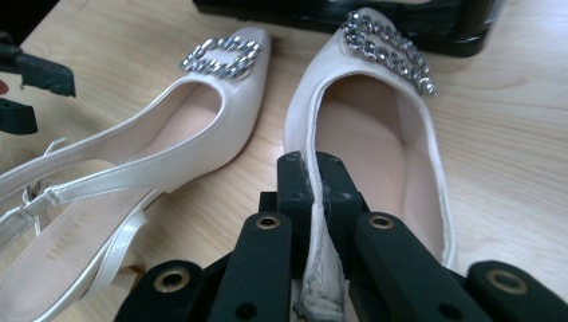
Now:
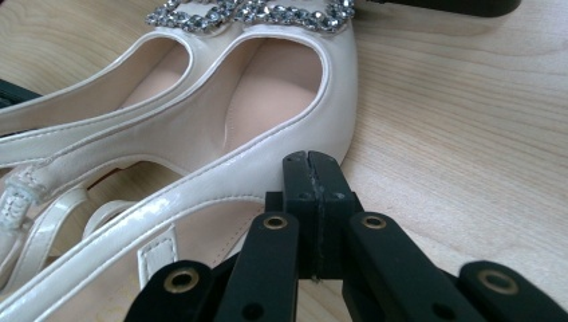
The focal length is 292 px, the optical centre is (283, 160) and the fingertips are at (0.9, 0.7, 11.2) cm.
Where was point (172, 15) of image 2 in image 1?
[203, 63]
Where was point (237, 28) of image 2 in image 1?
[258, 72]
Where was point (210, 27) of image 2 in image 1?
[238, 73]
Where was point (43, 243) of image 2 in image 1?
[117, 257]
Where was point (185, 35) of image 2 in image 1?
[216, 81]
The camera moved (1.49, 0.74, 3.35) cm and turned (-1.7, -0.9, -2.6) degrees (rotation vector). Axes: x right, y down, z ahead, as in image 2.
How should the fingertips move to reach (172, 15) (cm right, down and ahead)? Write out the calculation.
Same point in image 1: (203, 63)
Lens distortion: small
Corrected for the turn = (203, 63) rotated by (1.7, 0.9, 2.6) degrees = (212, 50)
Parallax in x = 212 - 172 = 40 px
Pixels from centre = 212 - 283 = -71 px
Depth = (focal length * move right - pixels from centre * move ahead) / parallax = (292 * 1.49 - (-71) * 3.35) / 40 = (435.08 - (-237.85)) / 40 = 672.93 / 40 = 16.8 cm
Right of the camera = (x - centre x) * depth / focal length = (172 - 283) * 16.8 / 292 = -6.4 cm
Down from the camera = (y - centre y) * depth / focal length = (15 - 160) * 16.8 / 292 = -8.3 cm
From the fingertips = (right, down, depth) - fingertips = (-6.4, -8.3, 16.8) - (0.9, 0.7, 11.2) = (-7.3, -9.0, 5.6) cm
Is that point where the fingertips would close? no
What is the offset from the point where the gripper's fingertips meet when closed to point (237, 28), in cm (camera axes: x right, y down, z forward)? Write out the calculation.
Same point in image 1: (258, 72)
Lens distortion: small
Corrected for the turn = (258, 72) rotated by (1.7, 0.9, 2.6) degrees = (267, 62)
Parallax in y = 62 - 28 = 34 px
Pixels from centre = 62 - 160 = -98 px
Depth = (focal length * move down - pixels from centre * move ahead) / parallax = (292 * 0.74 - (-98) * 3.35) / 34 = (216.08 - (-328.3)) / 34 = 544.38 / 34 = 16.0 cm
Right of the camera = (x - centre x) * depth / focal length = (237 - 283) * 16.0 / 292 = -2.5 cm
Down from the camera = (y - centre y) * depth / focal length = (28 - 160) * 16.0 / 292 = -7.2 cm
From the fingertips = (right, down, depth) - fingertips = (-2.5, -7.2, 16.0) - (0.9, 0.7, 11.2) = (-3.4, -7.9, 4.8) cm
Is that point where the fingertips would close? no
